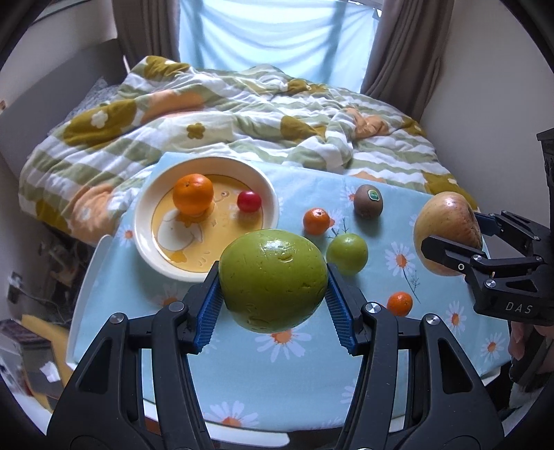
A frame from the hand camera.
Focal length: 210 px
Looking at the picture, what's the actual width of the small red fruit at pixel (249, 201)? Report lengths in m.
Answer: About 0.033 m.
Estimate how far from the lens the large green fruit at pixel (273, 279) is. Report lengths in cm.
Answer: About 8.5 cm.
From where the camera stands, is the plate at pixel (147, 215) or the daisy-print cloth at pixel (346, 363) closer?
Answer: The daisy-print cloth.
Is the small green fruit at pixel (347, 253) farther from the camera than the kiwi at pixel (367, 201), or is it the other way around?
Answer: The kiwi.
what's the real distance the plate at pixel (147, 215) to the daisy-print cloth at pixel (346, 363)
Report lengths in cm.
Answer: About 32.9 cm.
